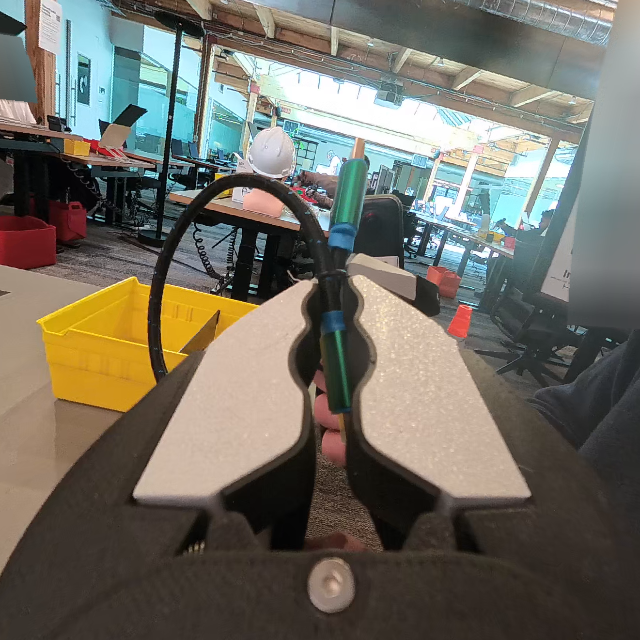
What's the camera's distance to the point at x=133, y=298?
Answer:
63.2 cm
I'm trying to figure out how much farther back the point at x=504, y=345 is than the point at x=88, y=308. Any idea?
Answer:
282.9 cm
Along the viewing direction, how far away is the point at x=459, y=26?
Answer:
360.9 cm
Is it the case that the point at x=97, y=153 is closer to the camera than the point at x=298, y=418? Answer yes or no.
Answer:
no
